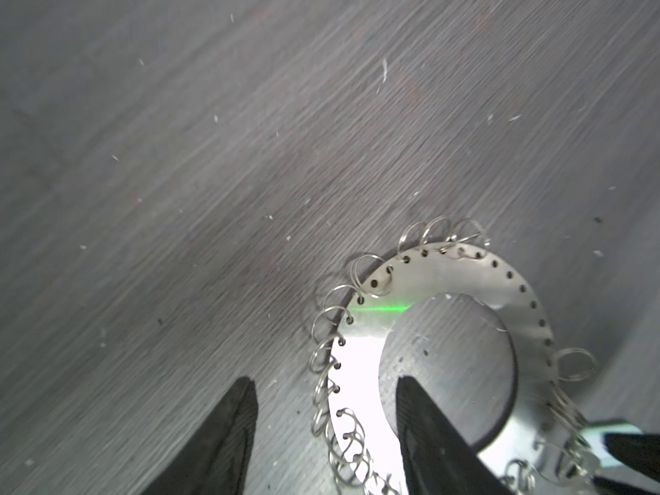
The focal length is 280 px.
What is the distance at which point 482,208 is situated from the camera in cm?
17.1

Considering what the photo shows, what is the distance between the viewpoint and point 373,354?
0.155 metres

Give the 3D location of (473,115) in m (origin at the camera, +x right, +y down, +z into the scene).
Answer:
(0.090, -0.077, 0.172)

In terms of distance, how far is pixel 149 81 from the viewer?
140mm

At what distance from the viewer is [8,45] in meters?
0.130

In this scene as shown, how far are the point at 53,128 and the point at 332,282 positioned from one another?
159mm

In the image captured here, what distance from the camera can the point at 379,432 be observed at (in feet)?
0.505

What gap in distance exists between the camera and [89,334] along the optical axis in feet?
0.433

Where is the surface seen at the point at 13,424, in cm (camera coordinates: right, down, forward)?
(-14.5, 7.5, 12.6)

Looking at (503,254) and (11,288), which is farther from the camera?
(503,254)

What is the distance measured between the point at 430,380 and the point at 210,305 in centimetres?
12.7

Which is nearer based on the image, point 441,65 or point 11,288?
point 11,288

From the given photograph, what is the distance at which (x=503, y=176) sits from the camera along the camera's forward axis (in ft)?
0.572

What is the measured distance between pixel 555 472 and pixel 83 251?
0.285 meters

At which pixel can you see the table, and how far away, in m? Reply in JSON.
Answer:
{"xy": [131, 171], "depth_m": 0.138}

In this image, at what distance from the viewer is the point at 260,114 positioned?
0.492 ft

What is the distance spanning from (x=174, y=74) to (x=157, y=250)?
0.088 m

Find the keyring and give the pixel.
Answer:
(453, 279)
